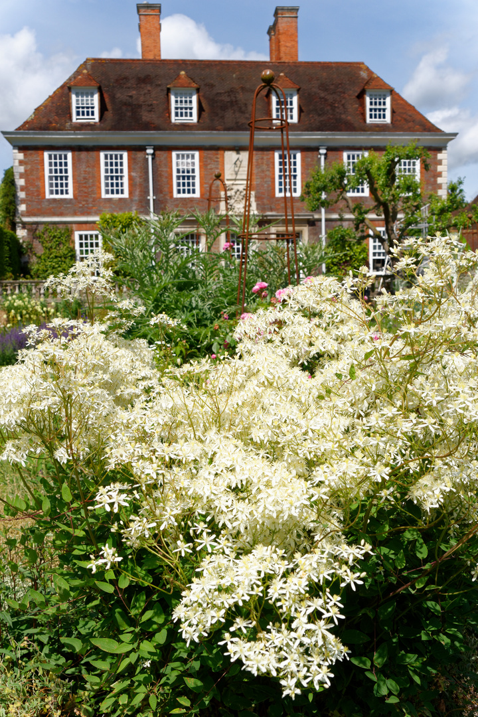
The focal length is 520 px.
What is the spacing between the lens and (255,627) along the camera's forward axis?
5.14ft

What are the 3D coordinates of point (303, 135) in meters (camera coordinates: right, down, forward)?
(2.52, -8.76, 20.28)

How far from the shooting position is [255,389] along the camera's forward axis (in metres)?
2.04

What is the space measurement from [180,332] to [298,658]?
11.2 feet

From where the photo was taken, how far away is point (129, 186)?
20047mm

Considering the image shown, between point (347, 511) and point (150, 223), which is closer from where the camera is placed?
point (347, 511)

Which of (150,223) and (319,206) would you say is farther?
(319,206)

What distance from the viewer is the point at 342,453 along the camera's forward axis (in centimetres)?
162

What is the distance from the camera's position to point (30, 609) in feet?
7.92

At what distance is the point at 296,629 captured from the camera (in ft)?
4.96

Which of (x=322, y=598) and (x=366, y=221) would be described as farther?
(x=366, y=221)

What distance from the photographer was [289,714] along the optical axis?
1664mm

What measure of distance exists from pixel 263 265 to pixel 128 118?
17.3 meters

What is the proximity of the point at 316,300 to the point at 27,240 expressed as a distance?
19754mm

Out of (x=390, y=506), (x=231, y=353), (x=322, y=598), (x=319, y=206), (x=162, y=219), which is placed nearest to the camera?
(x=322, y=598)

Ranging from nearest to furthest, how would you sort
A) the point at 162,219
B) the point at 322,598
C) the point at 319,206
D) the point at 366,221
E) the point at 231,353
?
the point at 322,598 → the point at 231,353 → the point at 162,219 → the point at 366,221 → the point at 319,206

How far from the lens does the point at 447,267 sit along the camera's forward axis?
187 centimetres

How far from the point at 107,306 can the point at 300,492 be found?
327cm

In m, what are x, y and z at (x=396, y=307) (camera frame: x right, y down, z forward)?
(0.56, -0.18, 1.84)

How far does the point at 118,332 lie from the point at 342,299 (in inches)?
62.3

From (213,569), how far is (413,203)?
571 inches

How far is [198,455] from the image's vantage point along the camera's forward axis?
1870mm

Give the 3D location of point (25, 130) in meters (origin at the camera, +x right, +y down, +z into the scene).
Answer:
(-7.99, -8.54, 19.30)
